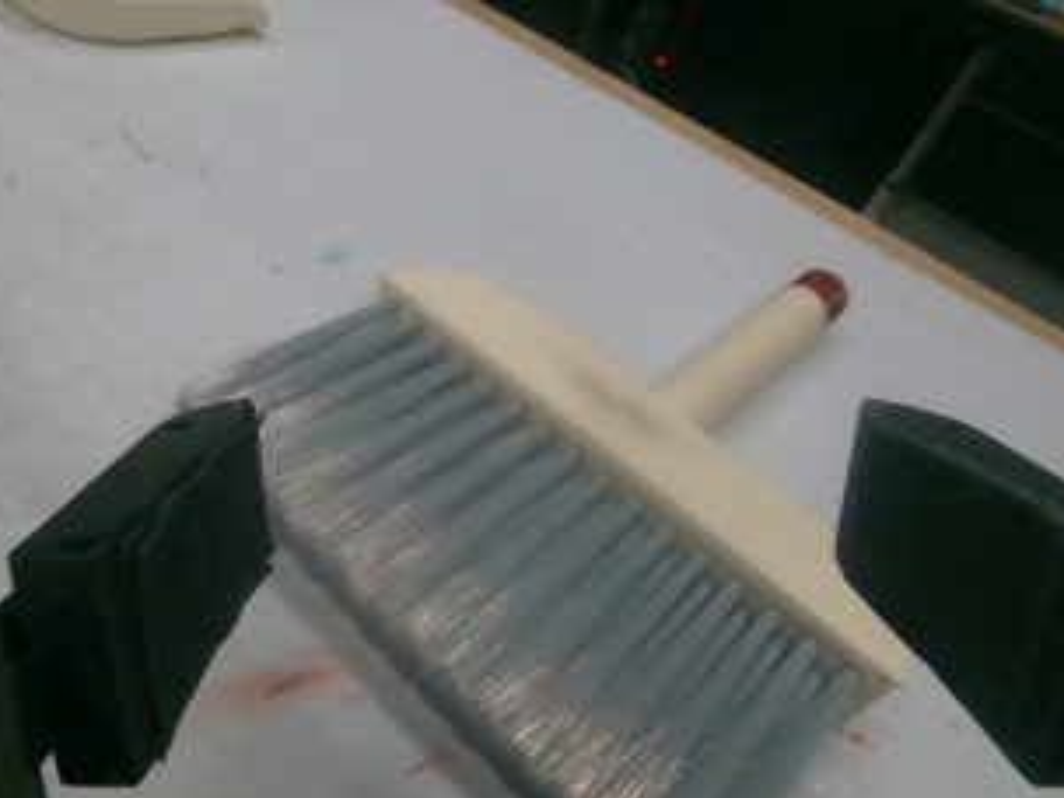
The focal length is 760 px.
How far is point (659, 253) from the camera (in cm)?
32.1
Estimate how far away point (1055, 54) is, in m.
0.888
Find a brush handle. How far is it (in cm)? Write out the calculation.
Location: (743, 358)
Edges: (736, 322), (776, 370)
Span in the image = √((776 - 736)² + (370 - 322)²) = 62 px
Real span ≈ 2.1 cm
Depth = focal length · real span / span in the image = 760 · 2.1 / 62 = 25.7 cm
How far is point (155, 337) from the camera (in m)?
0.201
